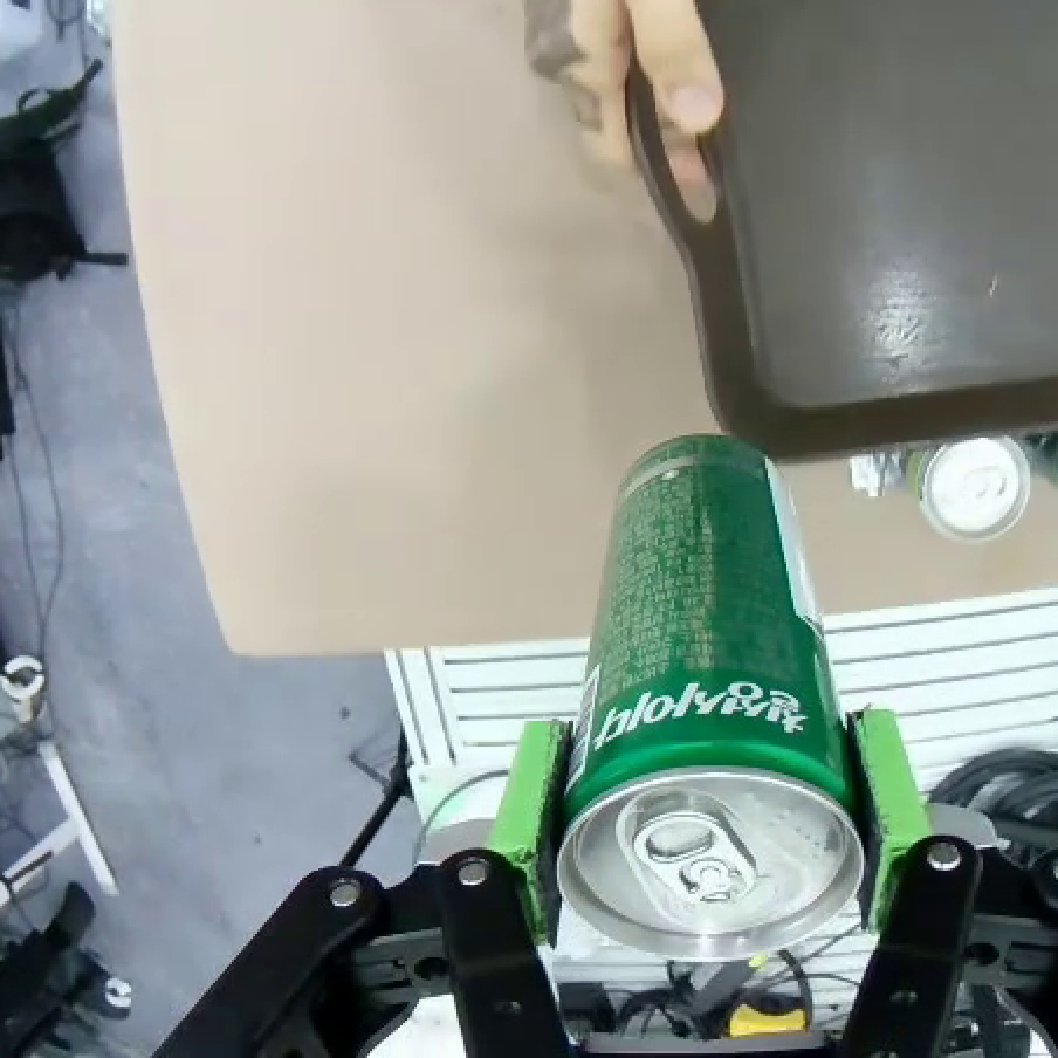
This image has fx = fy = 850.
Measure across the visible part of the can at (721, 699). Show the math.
Physical size ≈ 4.3 cm
Edge pixels: (586, 685), (840, 712)
Apparent size = √((840 - 586)² + (712 - 685)²) = 255 px
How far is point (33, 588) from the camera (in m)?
1.82
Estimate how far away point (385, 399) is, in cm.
57.2
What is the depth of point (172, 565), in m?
1.71
